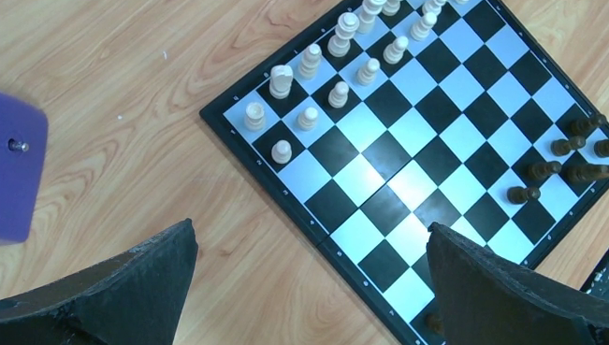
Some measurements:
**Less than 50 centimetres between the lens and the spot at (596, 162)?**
yes

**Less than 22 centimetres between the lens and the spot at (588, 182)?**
no

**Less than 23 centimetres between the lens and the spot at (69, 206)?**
no

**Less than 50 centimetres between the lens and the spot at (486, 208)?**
yes

